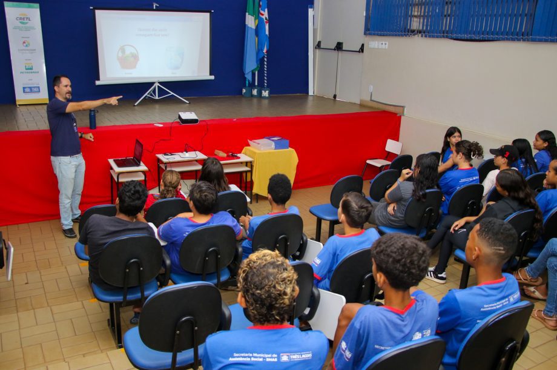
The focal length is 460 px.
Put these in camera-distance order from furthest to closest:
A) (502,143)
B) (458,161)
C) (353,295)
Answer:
(502,143) > (458,161) > (353,295)

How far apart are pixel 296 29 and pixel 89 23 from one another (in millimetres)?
4322

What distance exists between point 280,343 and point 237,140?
5.10 meters

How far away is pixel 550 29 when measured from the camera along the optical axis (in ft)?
18.5

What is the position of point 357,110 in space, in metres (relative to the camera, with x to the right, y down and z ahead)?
(1.39, -1.31, 8.01)

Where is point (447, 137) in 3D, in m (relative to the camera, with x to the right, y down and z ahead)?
(2.19, -0.62, 5.89)

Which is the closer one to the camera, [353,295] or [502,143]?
[353,295]

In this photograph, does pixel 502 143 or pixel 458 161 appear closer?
pixel 458 161

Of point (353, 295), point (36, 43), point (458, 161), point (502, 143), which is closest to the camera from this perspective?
point (353, 295)

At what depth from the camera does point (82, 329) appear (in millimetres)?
3348

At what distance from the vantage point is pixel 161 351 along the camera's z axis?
88.8 inches

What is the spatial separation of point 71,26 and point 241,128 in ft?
12.9

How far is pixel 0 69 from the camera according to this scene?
7.60 metres

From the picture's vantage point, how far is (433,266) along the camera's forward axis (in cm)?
450

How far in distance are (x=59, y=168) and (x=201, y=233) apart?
8.86ft

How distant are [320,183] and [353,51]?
314 centimetres

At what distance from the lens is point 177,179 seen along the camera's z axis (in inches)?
160

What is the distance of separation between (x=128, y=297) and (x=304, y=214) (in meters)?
3.26

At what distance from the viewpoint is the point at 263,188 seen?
626 centimetres

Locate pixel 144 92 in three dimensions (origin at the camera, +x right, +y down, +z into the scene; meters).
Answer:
(-2.60, -1.79, 8.85)

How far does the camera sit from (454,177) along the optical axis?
462 centimetres

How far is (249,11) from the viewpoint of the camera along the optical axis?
30.1ft

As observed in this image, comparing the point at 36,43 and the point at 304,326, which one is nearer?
the point at 304,326
